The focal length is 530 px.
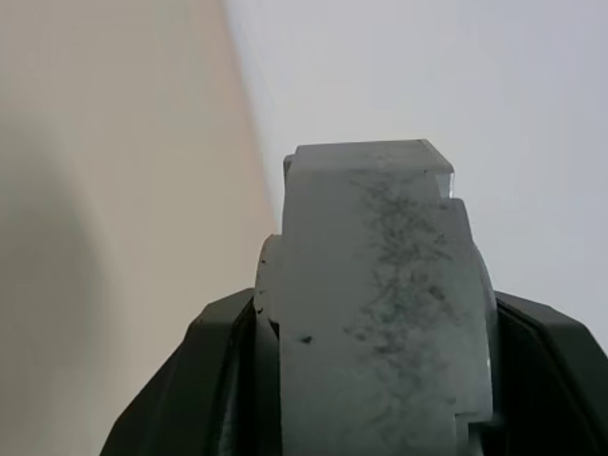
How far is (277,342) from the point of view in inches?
3.03

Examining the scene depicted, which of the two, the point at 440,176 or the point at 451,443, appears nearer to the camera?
the point at 451,443

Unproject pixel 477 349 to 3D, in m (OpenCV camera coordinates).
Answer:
(0.023, 0.016, 0.069)

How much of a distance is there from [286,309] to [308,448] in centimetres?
1.9

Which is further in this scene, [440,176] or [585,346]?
[440,176]

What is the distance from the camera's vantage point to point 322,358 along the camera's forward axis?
6.8cm

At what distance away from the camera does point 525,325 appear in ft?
0.25

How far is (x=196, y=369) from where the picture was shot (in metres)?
0.07

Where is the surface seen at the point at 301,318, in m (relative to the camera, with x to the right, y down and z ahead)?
(0.000, 0.012, 0.072)

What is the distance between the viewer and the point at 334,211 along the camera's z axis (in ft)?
0.28

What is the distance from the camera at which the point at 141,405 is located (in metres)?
0.07

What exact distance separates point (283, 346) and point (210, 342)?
12 millimetres

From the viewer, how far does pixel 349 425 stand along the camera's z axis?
0.07 meters

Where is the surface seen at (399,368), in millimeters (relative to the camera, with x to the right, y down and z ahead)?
(12, 18, 67)

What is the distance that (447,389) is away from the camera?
6.7 centimetres

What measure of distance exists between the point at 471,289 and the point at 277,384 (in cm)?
3.1

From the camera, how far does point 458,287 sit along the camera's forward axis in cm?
7.4

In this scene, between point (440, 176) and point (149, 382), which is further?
point (440, 176)

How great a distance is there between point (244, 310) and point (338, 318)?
0.02m

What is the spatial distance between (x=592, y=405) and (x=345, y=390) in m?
0.03
